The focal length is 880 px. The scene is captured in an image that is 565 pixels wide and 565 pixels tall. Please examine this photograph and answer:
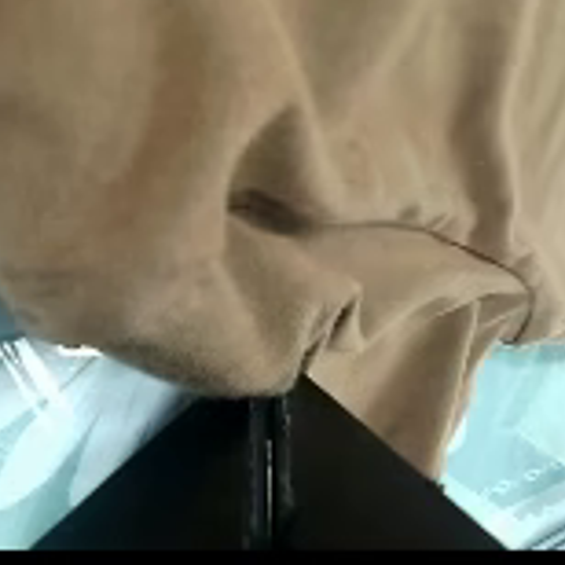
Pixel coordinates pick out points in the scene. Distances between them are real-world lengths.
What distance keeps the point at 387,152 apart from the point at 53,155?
0.09 m

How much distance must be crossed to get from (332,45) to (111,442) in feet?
0.29

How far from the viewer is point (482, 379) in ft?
1.04

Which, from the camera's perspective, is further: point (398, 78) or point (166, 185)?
point (398, 78)

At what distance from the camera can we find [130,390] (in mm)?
175

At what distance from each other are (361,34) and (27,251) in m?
0.08

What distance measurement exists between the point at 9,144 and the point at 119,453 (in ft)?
0.28

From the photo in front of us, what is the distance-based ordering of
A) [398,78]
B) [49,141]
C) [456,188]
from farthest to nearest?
1. [456,188]
2. [398,78]
3. [49,141]

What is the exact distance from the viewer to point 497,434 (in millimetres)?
364

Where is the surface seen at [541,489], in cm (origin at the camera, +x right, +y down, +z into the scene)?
(13.6, 10.9, 46.8)

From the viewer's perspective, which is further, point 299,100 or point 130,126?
point 299,100

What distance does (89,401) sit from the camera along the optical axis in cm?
16.8

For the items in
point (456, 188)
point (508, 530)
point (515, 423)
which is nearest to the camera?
point (456, 188)

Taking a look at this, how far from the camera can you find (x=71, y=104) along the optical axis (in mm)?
123

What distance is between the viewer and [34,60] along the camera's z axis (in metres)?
0.12

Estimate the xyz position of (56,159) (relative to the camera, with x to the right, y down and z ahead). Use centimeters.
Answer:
(-3.2, -1.8, 12.5)

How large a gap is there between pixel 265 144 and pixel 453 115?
0.07 meters

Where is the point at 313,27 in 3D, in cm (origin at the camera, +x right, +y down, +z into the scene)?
(0.6, -4.6, 15.8)

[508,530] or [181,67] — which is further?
[508,530]

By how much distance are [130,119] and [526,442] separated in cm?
31.5

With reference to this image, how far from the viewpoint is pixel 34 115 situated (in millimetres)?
121

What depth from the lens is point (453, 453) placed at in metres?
0.34

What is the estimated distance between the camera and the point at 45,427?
163 mm
